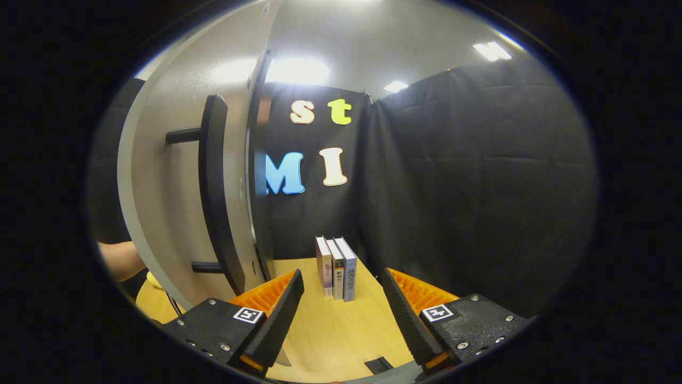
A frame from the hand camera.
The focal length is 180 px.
- I want to know how far point (282, 98) is from the camera.
- Roughly 1079 millimetres
- Depth reading at point (424, 221)?
- Roughly 810 millimetres
- How far from the camera would you say point (274, 208) is?
- Roughly 918 millimetres
- Check the photo: how much farther is point (344, 229) than point (248, 196)?
- Roughly 675 millimetres
- Could you estimate how far point (366, 213) is from the camera?
- Roughly 1067 millimetres
- Camera distance of point (459, 149)?
- Roughly 636 millimetres
- Judging from the image, how far is point (424, 221) from point (274, 208)?
- Roughly 840 millimetres
